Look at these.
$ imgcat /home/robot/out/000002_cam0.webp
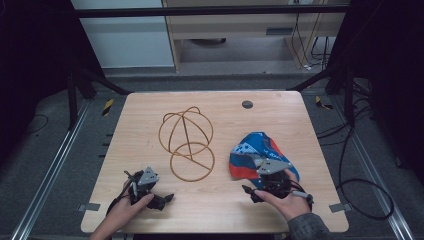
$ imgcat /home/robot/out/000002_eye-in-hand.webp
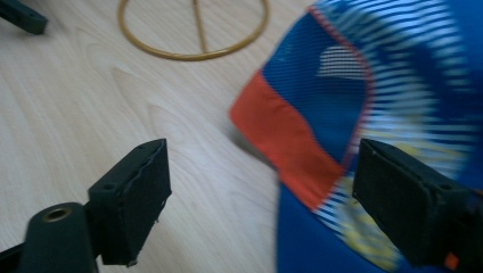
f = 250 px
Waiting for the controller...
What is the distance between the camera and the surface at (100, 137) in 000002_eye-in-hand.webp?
About 185 mm.

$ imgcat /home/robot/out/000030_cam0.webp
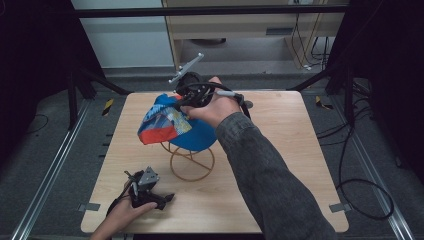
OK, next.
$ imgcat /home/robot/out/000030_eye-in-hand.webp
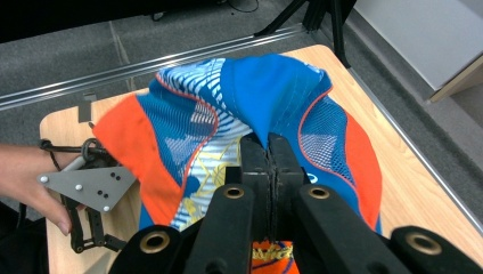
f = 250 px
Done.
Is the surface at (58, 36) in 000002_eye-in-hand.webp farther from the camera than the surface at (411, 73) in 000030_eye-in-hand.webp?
No.

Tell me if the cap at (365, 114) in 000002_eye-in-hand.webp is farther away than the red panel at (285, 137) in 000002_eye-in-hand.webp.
No.

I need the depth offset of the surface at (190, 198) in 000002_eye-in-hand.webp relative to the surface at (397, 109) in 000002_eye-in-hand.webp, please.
About 50 mm.

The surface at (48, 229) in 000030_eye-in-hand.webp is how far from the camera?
About 341 mm.

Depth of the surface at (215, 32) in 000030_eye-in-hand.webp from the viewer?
About 1441 mm.

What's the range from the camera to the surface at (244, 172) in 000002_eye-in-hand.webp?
About 176 mm.

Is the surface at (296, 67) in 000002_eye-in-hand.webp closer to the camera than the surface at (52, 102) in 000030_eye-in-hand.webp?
Yes.

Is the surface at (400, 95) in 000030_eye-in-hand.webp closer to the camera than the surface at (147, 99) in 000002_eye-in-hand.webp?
No.

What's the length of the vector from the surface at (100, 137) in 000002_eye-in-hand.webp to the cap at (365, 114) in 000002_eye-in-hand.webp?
About 179 mm.

